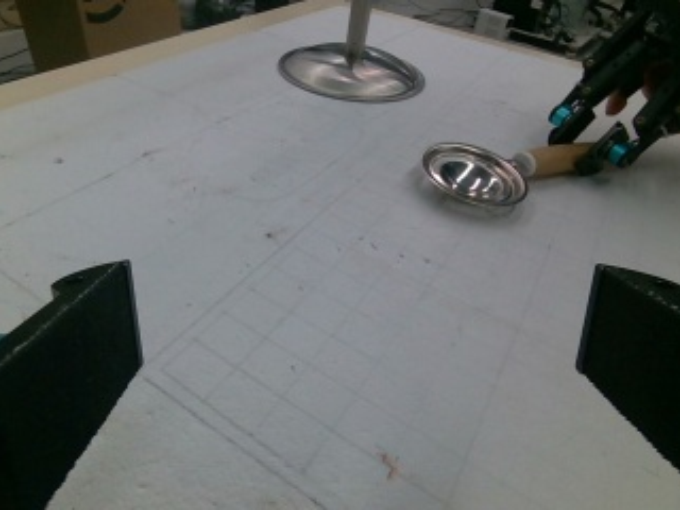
Q1. What depth does the camera see the surface at (489, 207) at? Measure in inches.
A1. About 12.0 in

Q2. From this vantage point, how far off is the ladle at (477, 177)? Measure in inches.
A2. About 12.9 in

Q3. whats closer to the camera the surface at (270, 154) or the surface at (304, 277)
A3. The surface at (304, 277)

